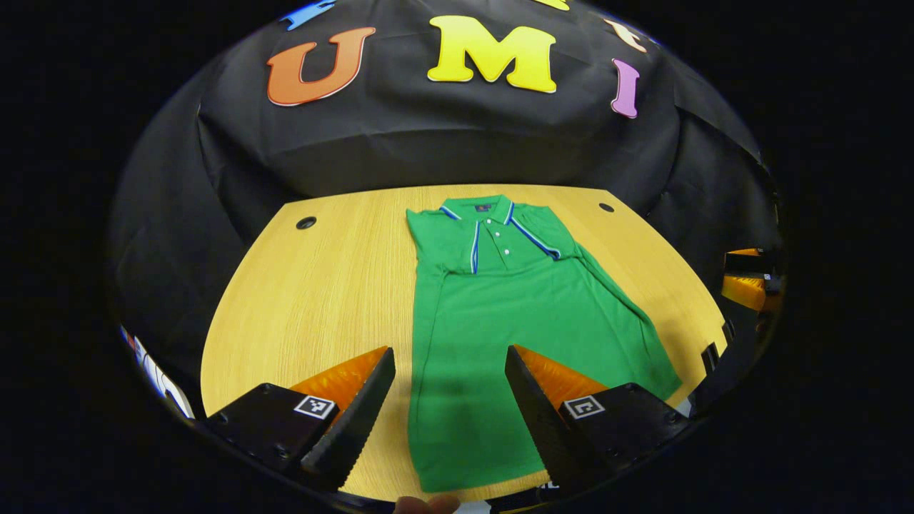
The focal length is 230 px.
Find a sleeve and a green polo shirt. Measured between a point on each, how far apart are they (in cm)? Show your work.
Sleeve: at (445, 240), depth ≈ 41.9 cm
Green polo shirt: at (515, 286), depth ≈ 32.9 cm
Difference in the image plane ≈ 13.8 cm
Depth difference = 41.9 - 32.9 = 9.0 cm
Distance = sqrt(difference in the image plane^2 + depth difference^2) = sqrt(13.8^2 + 9.0^2) = 16.5 cm
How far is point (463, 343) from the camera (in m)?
0.26
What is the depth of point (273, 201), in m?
0.51
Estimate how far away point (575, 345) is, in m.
0.25
